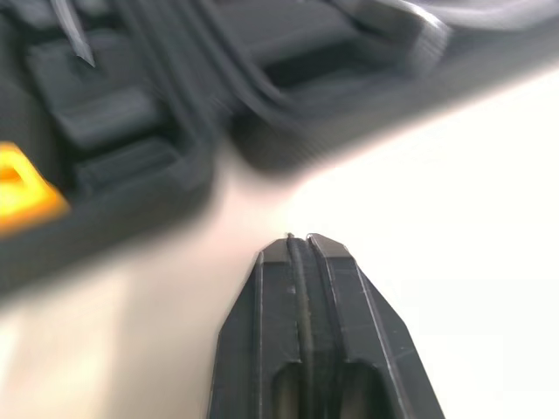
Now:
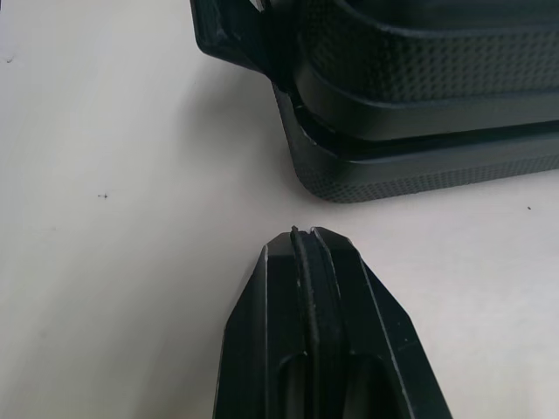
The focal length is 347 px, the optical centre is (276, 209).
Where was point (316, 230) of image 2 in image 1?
on the gripper
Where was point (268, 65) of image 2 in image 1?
moved
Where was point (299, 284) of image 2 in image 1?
on the gripper
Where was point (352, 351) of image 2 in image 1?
on the gripper
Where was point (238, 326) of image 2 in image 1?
on the gripper
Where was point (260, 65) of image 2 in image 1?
moved
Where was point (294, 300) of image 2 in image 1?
on the gripper
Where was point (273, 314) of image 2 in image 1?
on the gripper
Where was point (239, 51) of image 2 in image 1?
moved
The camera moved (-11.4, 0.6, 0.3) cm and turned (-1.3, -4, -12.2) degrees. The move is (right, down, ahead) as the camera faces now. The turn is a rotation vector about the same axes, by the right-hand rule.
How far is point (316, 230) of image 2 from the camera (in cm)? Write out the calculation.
Match in image 1: it moves with the camera, so can't triangulate
Estimated depth ≈ 8.6 cm
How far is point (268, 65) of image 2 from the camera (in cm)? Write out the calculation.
Match in image 1: it moved, so can't triangulate
Estimated depth ≈ 7.3 cm
